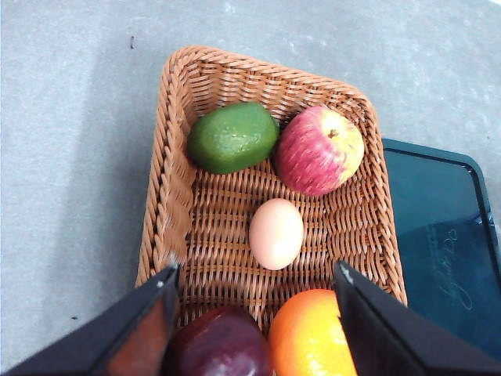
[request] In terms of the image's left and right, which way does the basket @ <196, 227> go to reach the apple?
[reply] right
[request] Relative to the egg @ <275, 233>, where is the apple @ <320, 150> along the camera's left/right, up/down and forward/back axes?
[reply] 3.5 centimetres to the right, 6.6 centimetres up, 0.4 centimetres forward
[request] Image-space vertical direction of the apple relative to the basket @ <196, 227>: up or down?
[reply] up
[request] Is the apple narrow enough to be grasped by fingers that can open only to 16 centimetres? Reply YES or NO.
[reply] YES
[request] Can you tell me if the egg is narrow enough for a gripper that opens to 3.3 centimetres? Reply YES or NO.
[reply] NO
